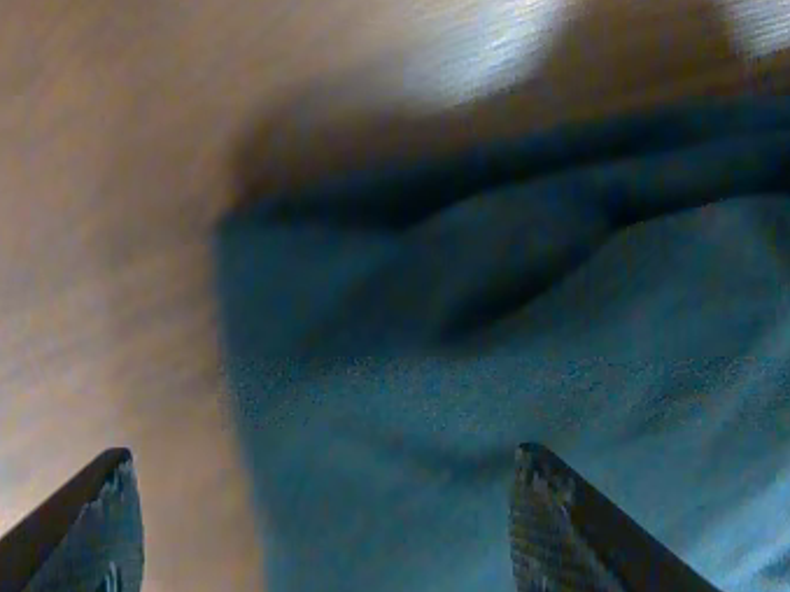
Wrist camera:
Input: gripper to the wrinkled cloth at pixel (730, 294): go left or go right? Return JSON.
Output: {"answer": "right"}
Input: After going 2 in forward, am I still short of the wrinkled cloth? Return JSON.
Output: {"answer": true}
